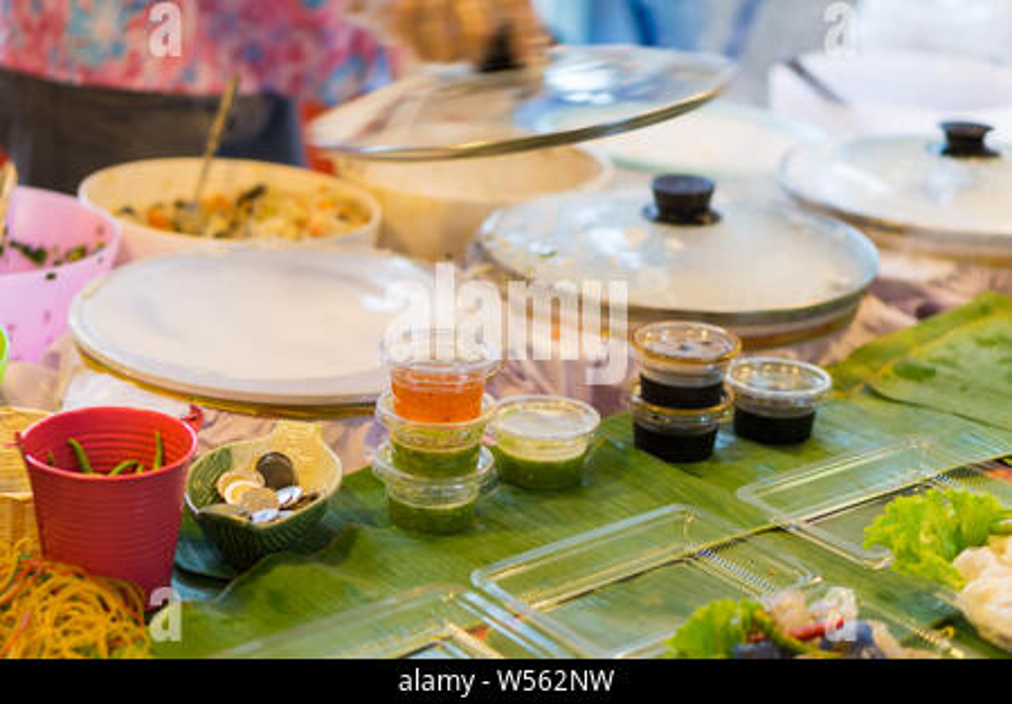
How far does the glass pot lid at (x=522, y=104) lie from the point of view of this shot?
~4.6 feet
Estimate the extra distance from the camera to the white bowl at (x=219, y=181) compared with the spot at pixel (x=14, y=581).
~2.3 feet
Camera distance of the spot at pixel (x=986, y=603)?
~4.1 feet
